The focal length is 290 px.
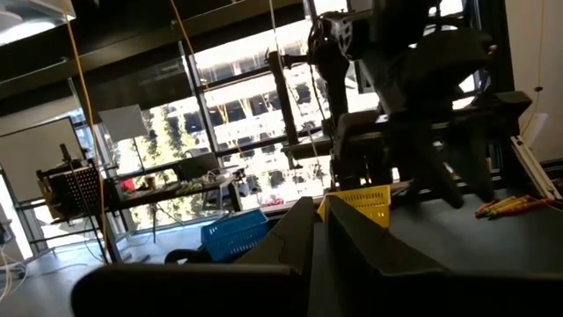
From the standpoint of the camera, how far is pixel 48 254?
3.421m

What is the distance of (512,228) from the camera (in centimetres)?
47.3

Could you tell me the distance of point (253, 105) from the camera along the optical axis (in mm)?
3232

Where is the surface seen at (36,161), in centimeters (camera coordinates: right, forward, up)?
(-289.3, 328.8, -0.4)

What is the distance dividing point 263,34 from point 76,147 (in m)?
2.482

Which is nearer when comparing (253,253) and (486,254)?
(253,253)

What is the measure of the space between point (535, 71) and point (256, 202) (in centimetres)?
297.4

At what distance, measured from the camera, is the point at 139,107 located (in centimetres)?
326.3

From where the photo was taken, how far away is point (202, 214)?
3.391m

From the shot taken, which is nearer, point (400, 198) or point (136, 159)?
point (400, 198)

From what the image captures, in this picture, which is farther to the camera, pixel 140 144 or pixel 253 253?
pixel 140 144

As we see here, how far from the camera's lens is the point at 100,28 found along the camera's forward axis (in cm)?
309.8

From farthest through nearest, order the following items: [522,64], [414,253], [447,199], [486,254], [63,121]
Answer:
[63,121] → [522,64] → [486,254] → [447,199] → [414,253]

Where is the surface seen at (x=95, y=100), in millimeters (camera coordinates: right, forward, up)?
(-2270, 3393, 727)

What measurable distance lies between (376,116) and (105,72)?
12.774ft

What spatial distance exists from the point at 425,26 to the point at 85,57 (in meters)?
3.880

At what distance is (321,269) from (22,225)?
436.6 centimetres

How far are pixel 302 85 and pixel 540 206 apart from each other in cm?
268.7

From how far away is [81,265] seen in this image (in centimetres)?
325.2

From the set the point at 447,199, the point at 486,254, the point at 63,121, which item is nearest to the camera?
the point at 447,199

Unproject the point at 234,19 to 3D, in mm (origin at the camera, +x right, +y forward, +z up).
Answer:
(-513, 2925, 1460)

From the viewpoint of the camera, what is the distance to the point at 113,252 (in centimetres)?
252.7

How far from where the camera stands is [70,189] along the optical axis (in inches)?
83.69
